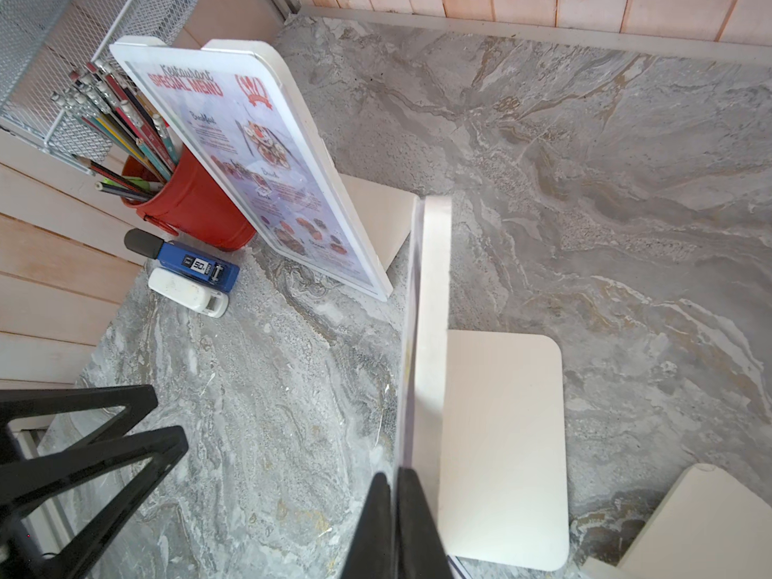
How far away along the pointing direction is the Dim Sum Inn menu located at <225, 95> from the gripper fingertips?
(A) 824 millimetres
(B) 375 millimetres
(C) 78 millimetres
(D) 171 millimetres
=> (D)
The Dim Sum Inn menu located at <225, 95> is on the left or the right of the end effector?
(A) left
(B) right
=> (A)
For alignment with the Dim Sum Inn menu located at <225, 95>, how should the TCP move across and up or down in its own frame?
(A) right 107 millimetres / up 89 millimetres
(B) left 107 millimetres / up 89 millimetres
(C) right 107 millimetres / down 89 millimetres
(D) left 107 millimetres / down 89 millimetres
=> (B)
